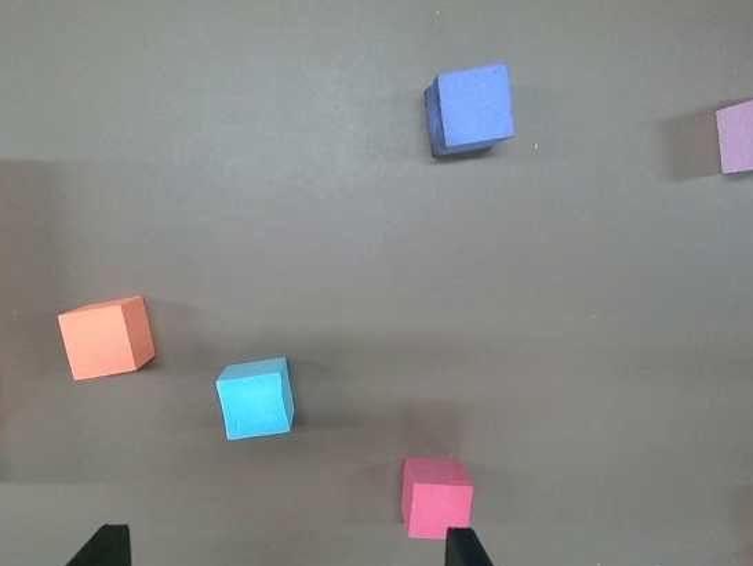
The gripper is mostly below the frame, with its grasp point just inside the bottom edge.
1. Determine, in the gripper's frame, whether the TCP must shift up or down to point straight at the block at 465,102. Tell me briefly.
It's up.
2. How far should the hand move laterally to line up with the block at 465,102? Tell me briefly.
Roughly 128 mm to the right.
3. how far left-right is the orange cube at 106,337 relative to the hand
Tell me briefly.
Approximately 187 mm to the left.
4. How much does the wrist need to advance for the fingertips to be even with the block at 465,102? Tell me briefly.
301 mm or so.
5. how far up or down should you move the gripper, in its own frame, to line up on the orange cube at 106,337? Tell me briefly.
34 mm up relative to the gripper axis.
